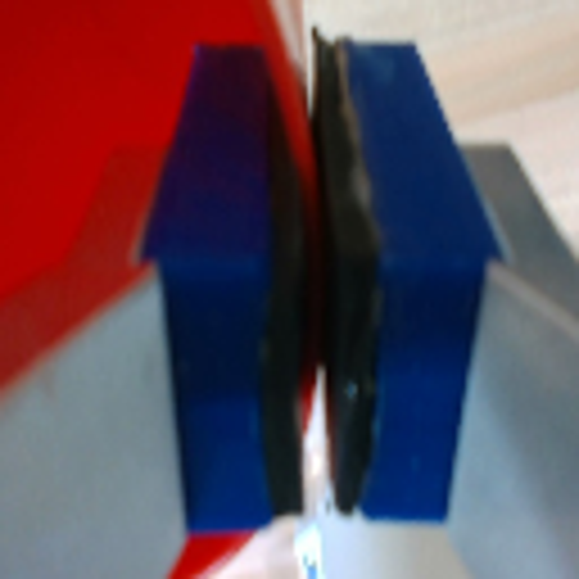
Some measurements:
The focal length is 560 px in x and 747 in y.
The point at (558, 210) sits 33.5 cm from the camera.
Along the camera's viewing axis, the point at (517, 124) is 30.8 cm out.
The distance from the camera to the point at (477, 97) is 29.9 cm.
The camera's distance to the point at (540, 106) comes out to 30.3 cm.
Seen from the camera, the point at (554, 65) lies at a depth of 29.3 cm.
